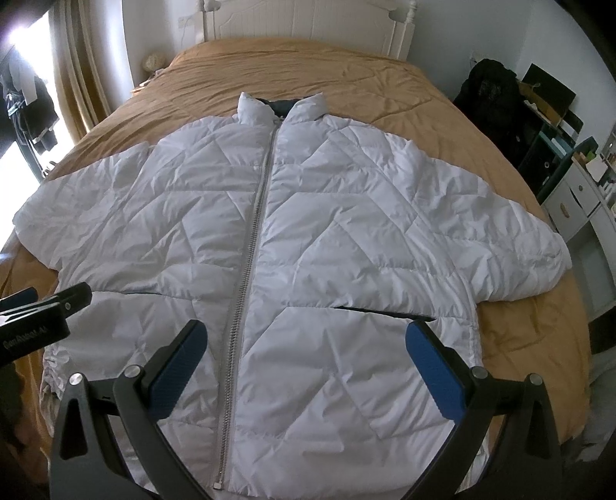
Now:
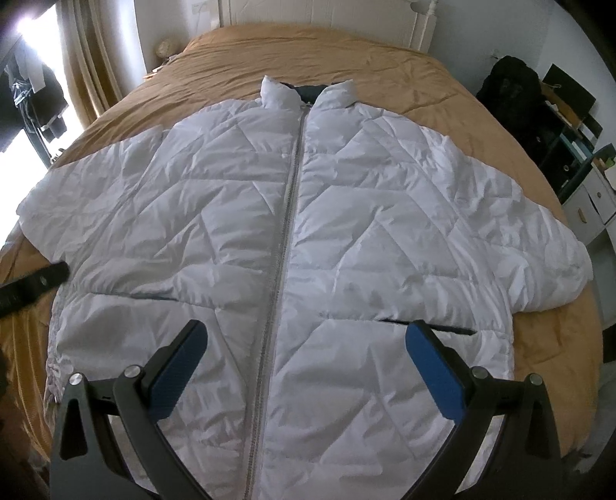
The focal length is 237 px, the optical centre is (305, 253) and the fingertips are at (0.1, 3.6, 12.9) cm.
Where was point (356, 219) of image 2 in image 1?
[317, 220]
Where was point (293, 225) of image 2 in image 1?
[261, 229]
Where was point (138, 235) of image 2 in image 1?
[127, 241]
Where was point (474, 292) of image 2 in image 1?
[431, 281]
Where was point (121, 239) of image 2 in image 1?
[113, 245]
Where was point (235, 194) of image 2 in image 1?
[211, 203]
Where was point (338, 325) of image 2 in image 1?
[298, 312]
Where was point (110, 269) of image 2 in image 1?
[103, 271]
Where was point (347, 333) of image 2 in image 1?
[306, 318]
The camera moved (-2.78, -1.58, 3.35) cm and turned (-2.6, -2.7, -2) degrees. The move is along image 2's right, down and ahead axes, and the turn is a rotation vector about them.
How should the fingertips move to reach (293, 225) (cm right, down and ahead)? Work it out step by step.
Same point in image 1: (261, 229)
Lens distortion: small
With the camera's turn undone = (261, 229) rotated by (2.6, 2.7, 2) degrees = (273, 217)
Disparity in x = 273 − 293 = -20 px
Pixels from centre = 273 − 305 = -32 px
Depth = (focal length × move right − pixels from centre × move ahead) / disparity = (237 × (-2.78) − (-32) × 3.35) / (-20) = (-658.86 − (-107.2)) / (-20) = -551.66 / (-20) = 27.6 cm
Right of the camera = (x − centre x) × depth / focal length = (293 − 305) × 27.6 / 237 = -1.4 cm
Down from the camera = (y − centre y) × depth / focal length = (225 − 253) × 27.6 / 237 = -3.3 cm
Offset = (right, down, depth) − fingertips = (-1.4, -3.3, 27.6) − (0.1, 3.6, 12.9) = (-1.5, -6.9, 14.7) cm
Would closing now pinch that exact spot? no
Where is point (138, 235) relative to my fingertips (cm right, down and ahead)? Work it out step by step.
Same point in image 1: (127, 241)
Lens distortion: too large to triangulate
Depth by eye ≈ 24.0 cm
Right of the camera ≈ -21.0 cm
Down from the camera ≈ -2.2 cm
Offset = (right, down, depth) − fingertips = (-21.0, -2.2, 24.0) − (0.1, 3.6, 12.9) = (-21.1, -5.8, 11.1) cm
Would closing now pinch that exact spot? no
